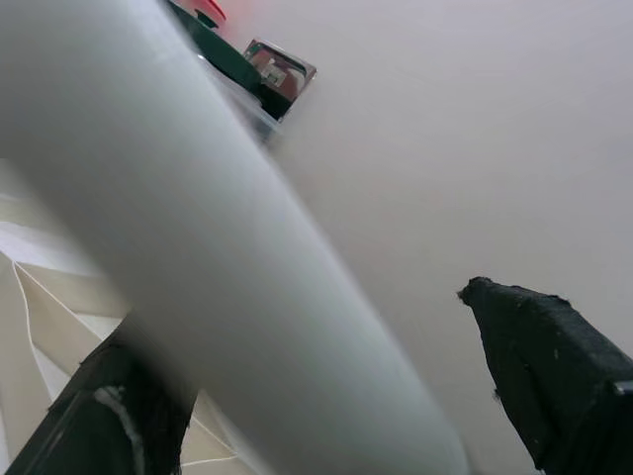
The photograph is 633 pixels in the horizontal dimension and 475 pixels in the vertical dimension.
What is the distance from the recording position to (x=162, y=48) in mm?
66

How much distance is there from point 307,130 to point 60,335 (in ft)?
2.20

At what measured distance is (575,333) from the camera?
69 millimetres

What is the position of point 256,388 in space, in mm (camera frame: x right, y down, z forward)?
(-10, 24, 66)

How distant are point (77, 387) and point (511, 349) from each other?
7.9 cm

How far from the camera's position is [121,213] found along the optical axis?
63 mm

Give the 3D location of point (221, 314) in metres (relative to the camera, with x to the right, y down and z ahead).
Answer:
(-0.016, 0.012, 0.065)

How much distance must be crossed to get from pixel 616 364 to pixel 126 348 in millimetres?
78

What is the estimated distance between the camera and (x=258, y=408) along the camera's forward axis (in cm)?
6.6

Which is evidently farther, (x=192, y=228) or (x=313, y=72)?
(x=313, y=72)

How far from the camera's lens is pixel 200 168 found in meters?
0.07

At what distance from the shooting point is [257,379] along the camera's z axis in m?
0.07

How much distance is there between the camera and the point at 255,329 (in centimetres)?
6.6

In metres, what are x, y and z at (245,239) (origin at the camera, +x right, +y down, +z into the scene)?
(-0.012, 0.000, 0.067)

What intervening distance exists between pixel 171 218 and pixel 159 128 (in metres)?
0.01

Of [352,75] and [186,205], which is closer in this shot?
[186,205]

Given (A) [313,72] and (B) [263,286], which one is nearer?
(B) [263,286]

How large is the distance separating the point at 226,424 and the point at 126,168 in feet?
0.15

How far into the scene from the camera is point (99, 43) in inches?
2.37

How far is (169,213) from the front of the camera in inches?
2.49
